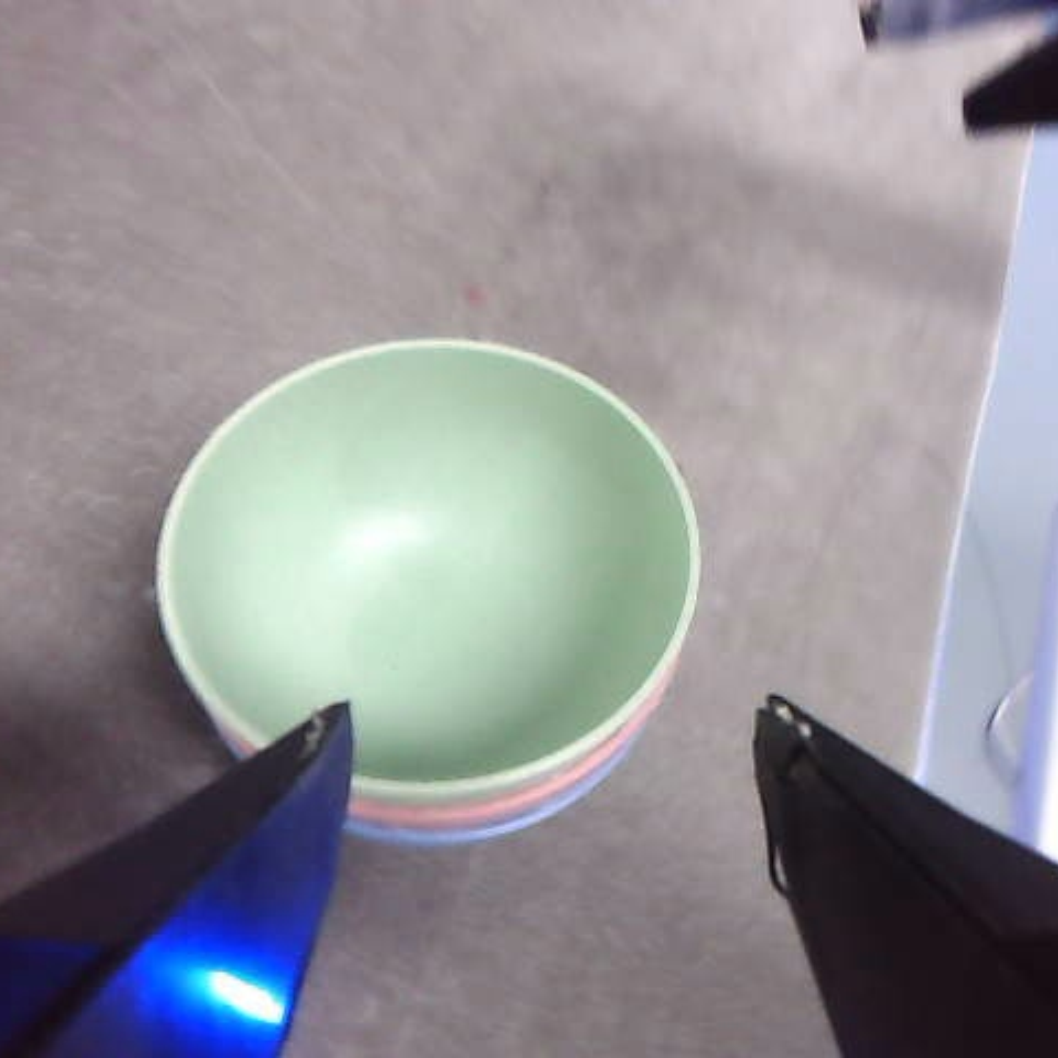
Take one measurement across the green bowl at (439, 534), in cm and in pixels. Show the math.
True size: about 14.8 cm
Edges: (199, 452), (659, 676)
Size in pixels = sqrt((659 - 199)^2 + (676 - 452)^2) = 512 px
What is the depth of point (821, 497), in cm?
45.1
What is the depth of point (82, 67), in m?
0.53
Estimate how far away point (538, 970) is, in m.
0.33
